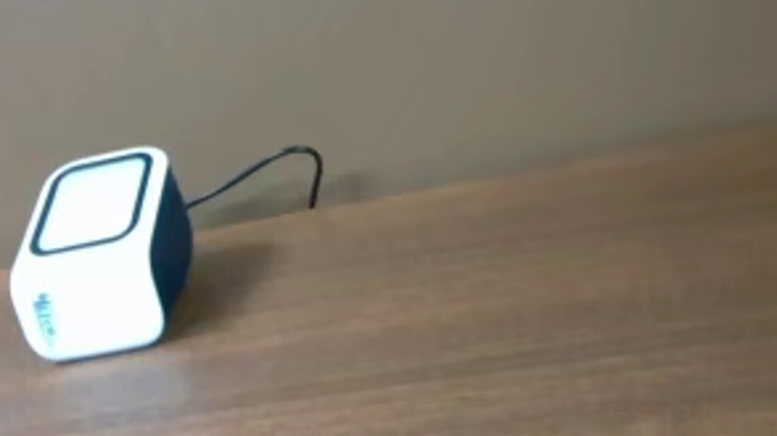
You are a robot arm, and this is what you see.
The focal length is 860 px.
Tell me the width of the white barcode scanner in the real world. (in mm) Answer in a sentence.
That'd be about 110 mm.
please estimate depth for the white barcode scanner
(in mm) Tell me briefly.
Close to 506 mm.
